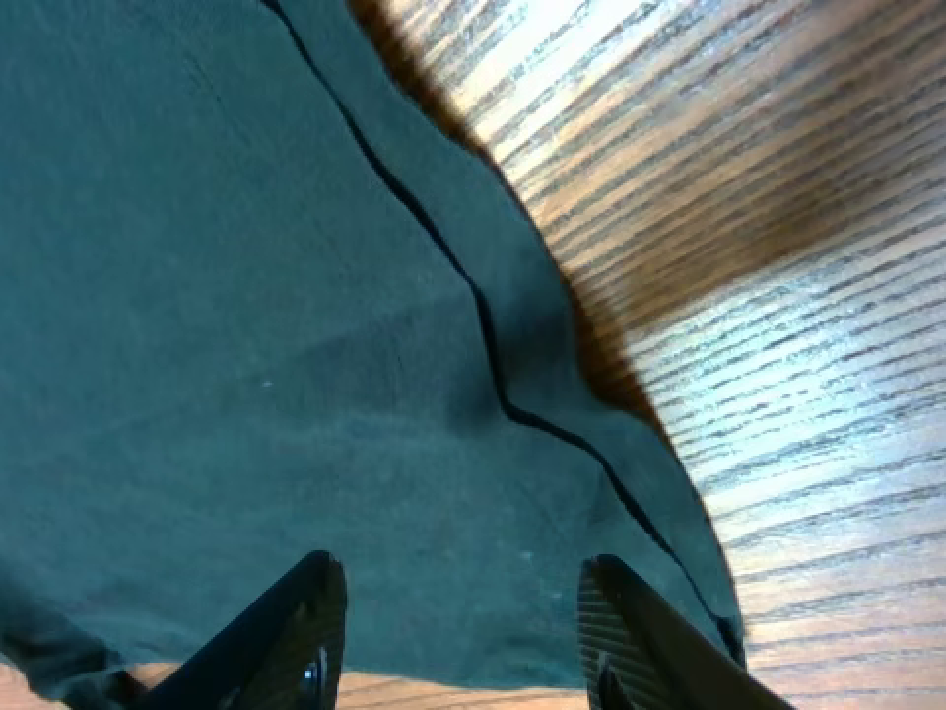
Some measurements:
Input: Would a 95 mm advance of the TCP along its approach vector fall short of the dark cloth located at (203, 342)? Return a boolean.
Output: false
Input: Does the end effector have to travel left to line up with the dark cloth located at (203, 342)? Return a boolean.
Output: true
